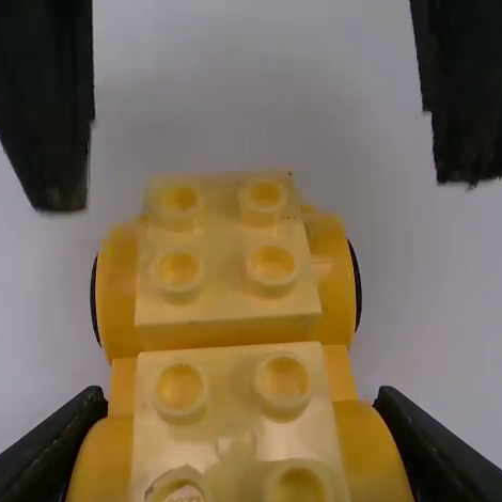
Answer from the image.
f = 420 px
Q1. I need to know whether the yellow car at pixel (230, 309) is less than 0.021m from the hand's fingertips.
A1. no

